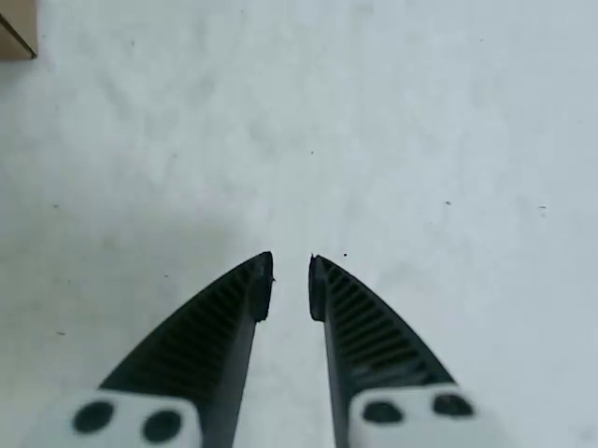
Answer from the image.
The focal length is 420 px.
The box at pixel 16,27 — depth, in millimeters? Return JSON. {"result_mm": 167}
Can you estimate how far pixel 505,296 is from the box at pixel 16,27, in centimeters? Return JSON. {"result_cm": 24.9}
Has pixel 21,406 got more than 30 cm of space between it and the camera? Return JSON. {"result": false}
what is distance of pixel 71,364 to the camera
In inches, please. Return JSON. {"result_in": 6.9}
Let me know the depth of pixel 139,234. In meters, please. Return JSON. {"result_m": 0.186}
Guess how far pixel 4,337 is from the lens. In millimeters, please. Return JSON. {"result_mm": 172}
